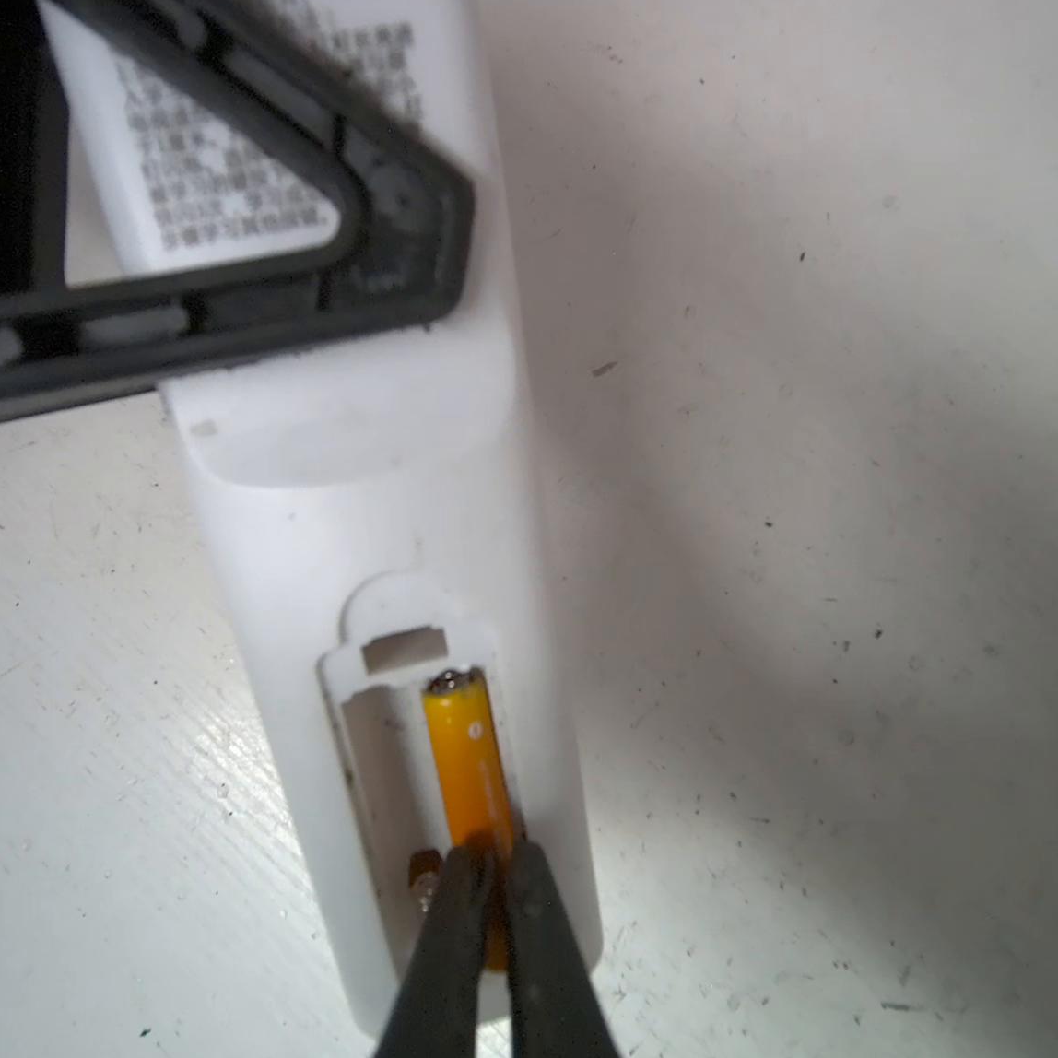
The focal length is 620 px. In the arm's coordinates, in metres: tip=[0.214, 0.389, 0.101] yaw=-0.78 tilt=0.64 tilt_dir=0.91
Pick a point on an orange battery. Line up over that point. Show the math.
Orange battery: pixel (458, 707)
Spot straight below the gripper: (517, 756)
Error right in the picture ≈ -0.004 m
Error up in the picture ≈ 0.024 m
Picture right, in the arm's axes = (cos(yaw), sin(yaw)) = (cos(-0.78), sin(-0.78)) = (0.711, -0.703)
Picture up, in the arm's axes = (-sin(yaw), cos(yaw)) = (0.703, 0.711)
Move = error right × picture right + error up × picture up = -0.004 × (0.711, -0.703) + 0.024 × (0.703, 0.711) = (0.014, 0.020) m
Target = tip + move = (0.214, 0.389) + (0.014, 0.020) = (0.228, 0.409) m
Distance to move = √(0.014² + 0.020²) = 0.024 m
Lined up before the move (within 0.02 m)? 0.024 ≥ 0.02, so no
